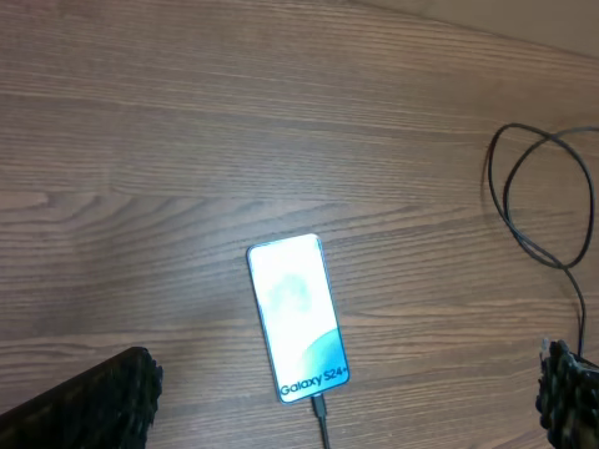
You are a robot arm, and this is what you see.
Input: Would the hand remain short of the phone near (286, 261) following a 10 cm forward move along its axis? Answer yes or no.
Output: yes
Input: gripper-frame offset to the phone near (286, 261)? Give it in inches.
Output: Shift 2.7 in left, 5.6 in down and 11.2 in forward.
